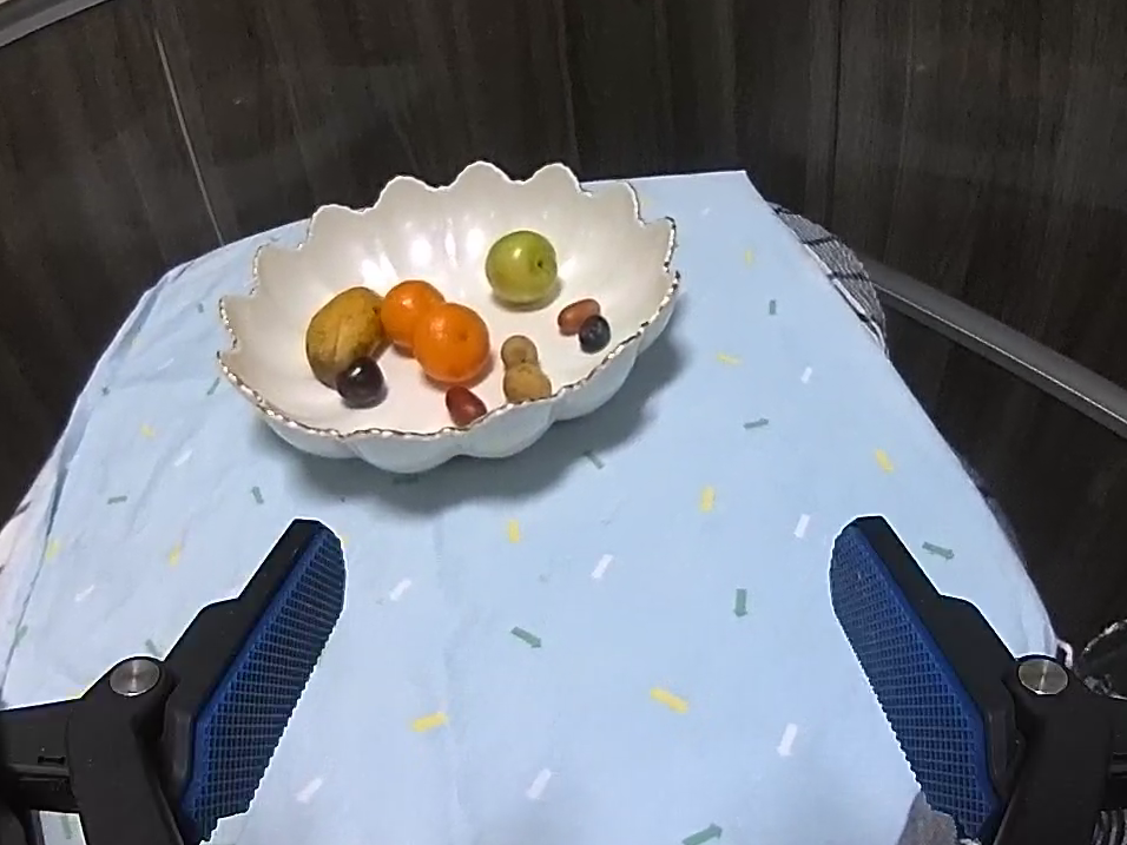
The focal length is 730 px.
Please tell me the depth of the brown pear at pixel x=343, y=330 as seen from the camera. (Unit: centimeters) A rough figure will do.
44 centimeters

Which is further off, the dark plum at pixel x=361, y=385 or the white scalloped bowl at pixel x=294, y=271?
the white scalloped bowl

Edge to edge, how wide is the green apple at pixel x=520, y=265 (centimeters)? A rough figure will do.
5 centimeters

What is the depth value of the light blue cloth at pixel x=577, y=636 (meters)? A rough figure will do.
0.30 meters

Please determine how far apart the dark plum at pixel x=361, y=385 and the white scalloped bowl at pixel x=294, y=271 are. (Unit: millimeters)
122 millimeters

